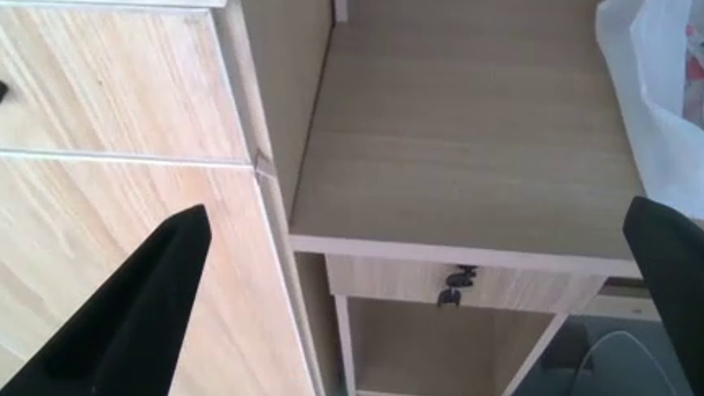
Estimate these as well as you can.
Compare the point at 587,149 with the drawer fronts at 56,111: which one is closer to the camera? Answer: It's the drawer fronts at 56,111.
